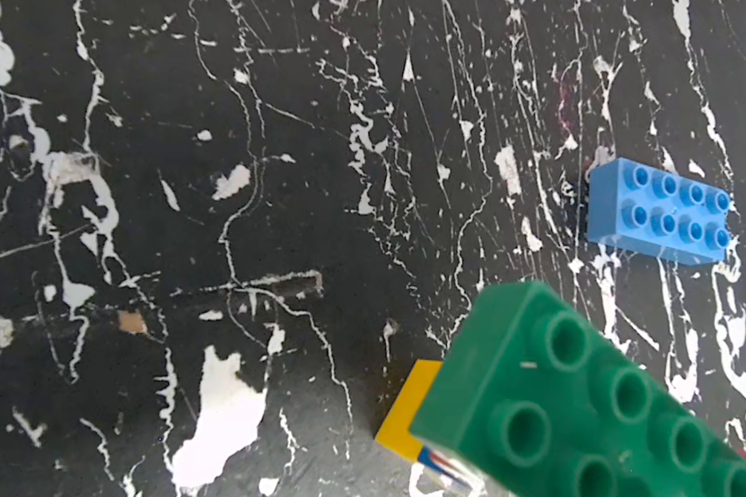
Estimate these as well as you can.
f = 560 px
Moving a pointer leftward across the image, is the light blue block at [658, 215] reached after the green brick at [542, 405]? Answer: no
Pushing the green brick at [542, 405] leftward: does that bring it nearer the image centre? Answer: yes
